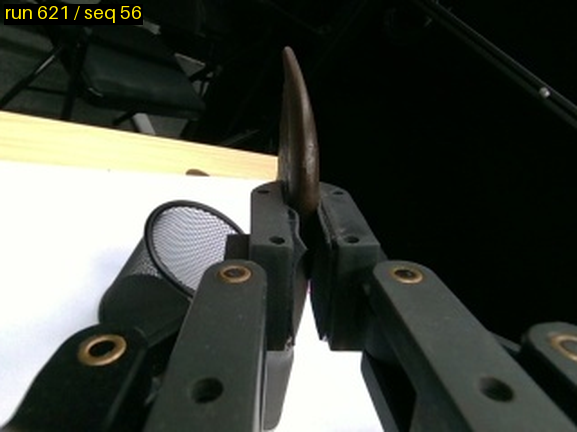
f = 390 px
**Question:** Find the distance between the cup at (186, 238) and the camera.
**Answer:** approximately 12.0 inches

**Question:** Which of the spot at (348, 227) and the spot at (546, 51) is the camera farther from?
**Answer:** the spot at (546, 51)

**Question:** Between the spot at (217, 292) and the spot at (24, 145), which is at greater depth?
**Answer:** the spot at (24, 145)

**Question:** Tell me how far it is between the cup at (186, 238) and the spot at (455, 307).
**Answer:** approximately 10.3 inches

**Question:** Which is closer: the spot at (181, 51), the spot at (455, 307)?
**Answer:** the spot at (455, 307)

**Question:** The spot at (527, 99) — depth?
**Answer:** approximately 43.3 inches

